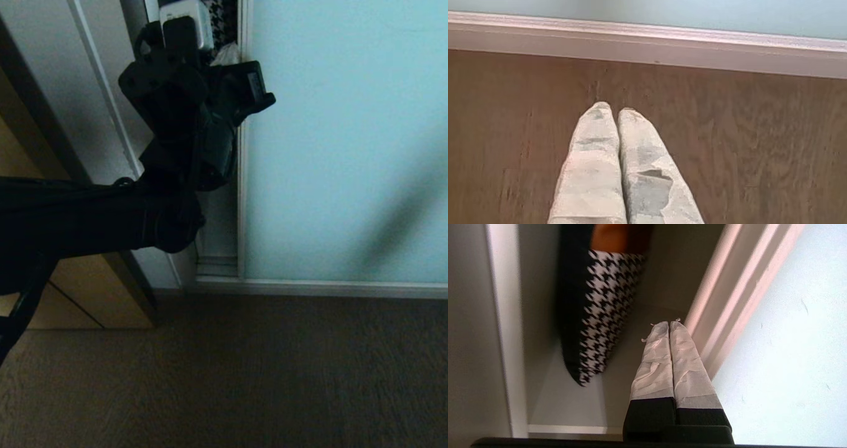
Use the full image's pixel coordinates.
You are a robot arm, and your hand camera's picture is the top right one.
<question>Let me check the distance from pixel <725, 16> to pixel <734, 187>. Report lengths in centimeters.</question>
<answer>27cm.</answer>
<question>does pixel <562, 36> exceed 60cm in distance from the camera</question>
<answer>Yes.</answer>
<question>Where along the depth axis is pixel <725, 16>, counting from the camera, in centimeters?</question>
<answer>80cm.</answer>
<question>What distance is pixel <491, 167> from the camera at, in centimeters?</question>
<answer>74cm.</answer>
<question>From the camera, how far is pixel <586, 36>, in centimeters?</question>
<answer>81cm.</answer>
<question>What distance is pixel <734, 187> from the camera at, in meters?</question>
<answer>0.80m.</answer>
